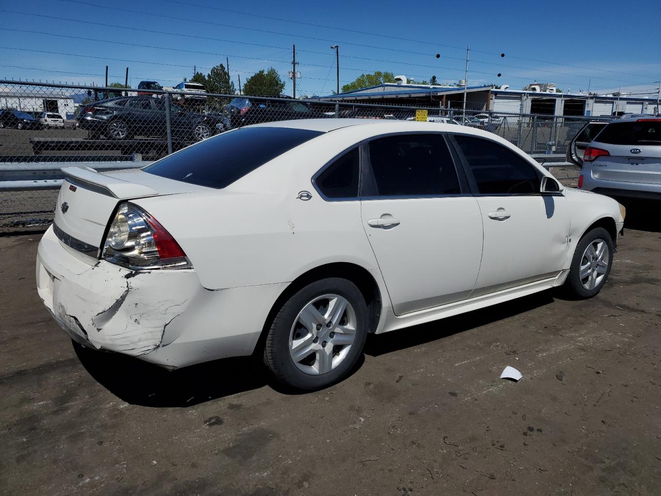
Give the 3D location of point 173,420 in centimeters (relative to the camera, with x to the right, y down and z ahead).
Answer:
(-86, 95, 288)

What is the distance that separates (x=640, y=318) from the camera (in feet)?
15.0

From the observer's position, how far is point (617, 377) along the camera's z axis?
352 cm

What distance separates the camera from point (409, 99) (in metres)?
50.2

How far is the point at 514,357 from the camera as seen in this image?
3.78m

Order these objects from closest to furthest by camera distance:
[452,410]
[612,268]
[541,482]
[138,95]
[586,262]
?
1. [541,482]
2. [452,410]
3. [586,262]
4. [612,268]
5. [138,95]

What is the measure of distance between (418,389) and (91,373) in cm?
209

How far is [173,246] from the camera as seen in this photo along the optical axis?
2.54 m

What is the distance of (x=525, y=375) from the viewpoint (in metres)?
3.50

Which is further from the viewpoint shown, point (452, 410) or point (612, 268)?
point (612, 268)

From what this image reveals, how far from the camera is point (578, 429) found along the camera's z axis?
9.51 feet

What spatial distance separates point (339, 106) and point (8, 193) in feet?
21.5

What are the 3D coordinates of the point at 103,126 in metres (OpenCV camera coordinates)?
(-3.37, -1.80, 7.81)

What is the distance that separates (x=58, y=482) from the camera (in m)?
2.37

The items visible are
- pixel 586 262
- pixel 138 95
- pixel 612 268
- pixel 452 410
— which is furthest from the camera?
pixel 138 95

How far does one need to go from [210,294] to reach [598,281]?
399 cm

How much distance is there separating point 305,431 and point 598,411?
1.73 meters

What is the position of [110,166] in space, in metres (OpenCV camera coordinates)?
(-2.96, -1.09, 7.07)

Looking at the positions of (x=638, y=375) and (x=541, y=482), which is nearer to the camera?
(x=541, y=482)

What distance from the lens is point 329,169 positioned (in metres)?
3.14

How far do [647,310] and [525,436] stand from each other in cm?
273

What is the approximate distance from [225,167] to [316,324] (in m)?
1.10

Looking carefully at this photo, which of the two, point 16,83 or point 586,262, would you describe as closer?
point 586,262
